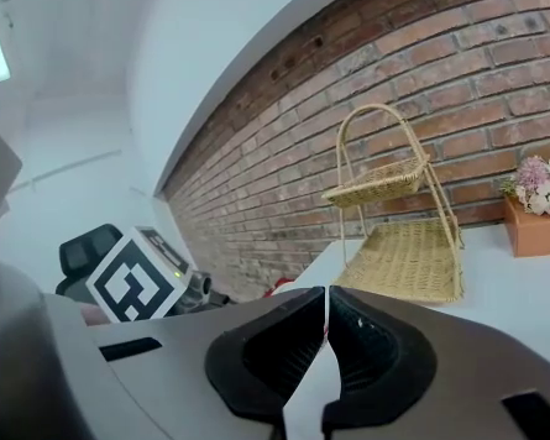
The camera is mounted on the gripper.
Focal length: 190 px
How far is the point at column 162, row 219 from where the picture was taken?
Approximately 236.0 cm.
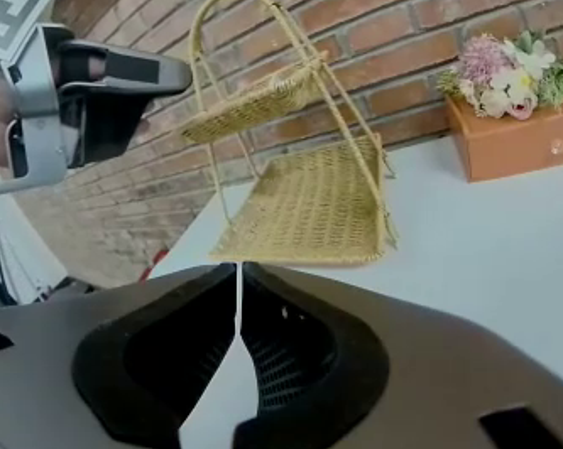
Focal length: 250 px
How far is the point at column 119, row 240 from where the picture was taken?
Approximately 107.4 cm.
